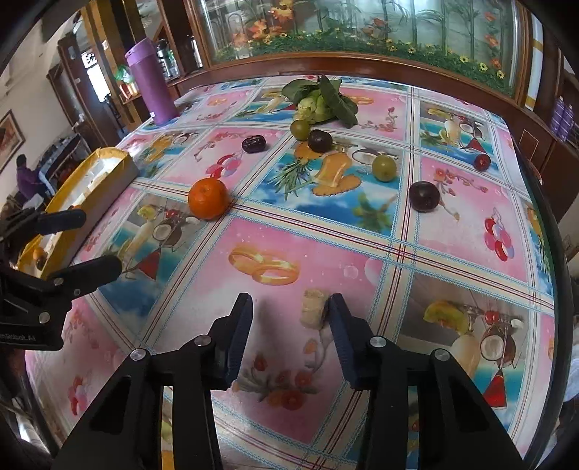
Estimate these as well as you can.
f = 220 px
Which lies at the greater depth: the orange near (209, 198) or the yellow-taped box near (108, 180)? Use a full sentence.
Looking at the orange near (209, 198) and the yellow-taped box near (108, 180), the one further back is the yellow-taped box.
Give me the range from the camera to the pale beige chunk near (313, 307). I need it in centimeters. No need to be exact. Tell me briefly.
The depth of the pale beige chunk near (313, 307) is 12cm.
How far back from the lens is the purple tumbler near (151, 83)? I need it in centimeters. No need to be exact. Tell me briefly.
The depth of the purple tumbler near (151, 83) is 32cm.
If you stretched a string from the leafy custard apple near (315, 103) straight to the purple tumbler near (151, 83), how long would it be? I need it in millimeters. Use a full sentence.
The distance separating the leafy custard apple near (315, 103) and the purple tumbler near (151, 83) is roughly 376mm.
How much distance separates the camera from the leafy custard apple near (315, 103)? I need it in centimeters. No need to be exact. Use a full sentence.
The leafy custard apple near (315, 103) appears at a camera distance of 23cm.
